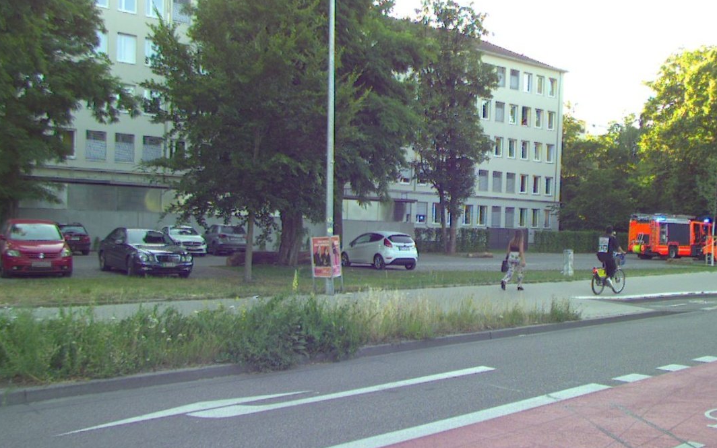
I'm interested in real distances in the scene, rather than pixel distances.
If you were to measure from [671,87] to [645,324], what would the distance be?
208 ft

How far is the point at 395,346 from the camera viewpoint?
9303 millimetres

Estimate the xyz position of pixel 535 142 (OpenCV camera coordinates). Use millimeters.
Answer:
(17508, -7738, 65902)

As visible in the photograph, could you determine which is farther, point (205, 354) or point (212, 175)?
point (212, 175)

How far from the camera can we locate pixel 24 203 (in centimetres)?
3361

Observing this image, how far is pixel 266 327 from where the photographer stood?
25.6 ft

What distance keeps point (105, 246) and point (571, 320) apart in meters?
15.5

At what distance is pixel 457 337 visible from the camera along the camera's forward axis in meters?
10.1

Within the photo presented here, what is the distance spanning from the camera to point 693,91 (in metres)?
59.5

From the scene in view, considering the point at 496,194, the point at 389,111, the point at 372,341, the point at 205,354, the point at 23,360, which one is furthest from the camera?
the point at 496,194

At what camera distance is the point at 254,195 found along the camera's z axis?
53.6 feet

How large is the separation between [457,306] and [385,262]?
1408 cm

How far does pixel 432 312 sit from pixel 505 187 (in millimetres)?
54928

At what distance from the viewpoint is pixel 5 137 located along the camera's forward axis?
104 feet

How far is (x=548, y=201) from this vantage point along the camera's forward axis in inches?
2631

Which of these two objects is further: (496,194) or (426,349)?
(496,194)

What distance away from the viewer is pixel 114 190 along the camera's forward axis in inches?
1409

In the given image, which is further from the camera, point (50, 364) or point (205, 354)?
point (205, 354)

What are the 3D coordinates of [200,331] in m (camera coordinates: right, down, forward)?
(-1.85, 1.22, 7.88)

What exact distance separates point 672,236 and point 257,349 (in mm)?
45691

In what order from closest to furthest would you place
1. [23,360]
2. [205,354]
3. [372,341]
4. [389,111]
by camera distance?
[23,360] → [205,354] → [372,341] → [389,111]

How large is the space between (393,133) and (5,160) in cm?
1735

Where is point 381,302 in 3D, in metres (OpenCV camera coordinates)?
(0.36, 1.19, 10.54)
